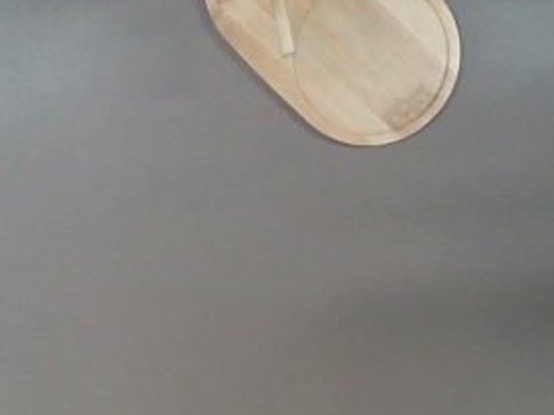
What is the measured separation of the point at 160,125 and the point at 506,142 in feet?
0.907

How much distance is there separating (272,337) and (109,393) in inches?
5.75

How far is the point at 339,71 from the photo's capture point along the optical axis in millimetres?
619

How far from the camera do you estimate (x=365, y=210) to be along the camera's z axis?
0.642m

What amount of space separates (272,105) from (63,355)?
0.886ft

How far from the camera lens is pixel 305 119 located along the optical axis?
0.630m

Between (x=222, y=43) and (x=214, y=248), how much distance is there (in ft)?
0.539

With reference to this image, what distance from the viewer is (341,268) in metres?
0.646

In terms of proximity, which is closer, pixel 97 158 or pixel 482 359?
pixel 97 158

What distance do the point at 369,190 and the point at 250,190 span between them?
0.096m

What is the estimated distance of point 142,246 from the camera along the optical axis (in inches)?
24.93

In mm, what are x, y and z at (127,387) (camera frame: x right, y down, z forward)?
(-126, 153, 646)

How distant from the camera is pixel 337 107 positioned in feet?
2.040

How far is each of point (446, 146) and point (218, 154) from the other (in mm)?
182

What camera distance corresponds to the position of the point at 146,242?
63.3 centimetres

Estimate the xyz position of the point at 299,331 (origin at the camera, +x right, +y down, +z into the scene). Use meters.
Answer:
(0.017, 0.103, 0.650)

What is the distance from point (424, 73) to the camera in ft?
2.045

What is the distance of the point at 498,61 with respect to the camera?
0.636m

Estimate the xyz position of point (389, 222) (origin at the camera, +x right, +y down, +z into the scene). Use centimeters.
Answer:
(9.0, 1.3, 64.5)

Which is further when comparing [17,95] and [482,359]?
[482,359]
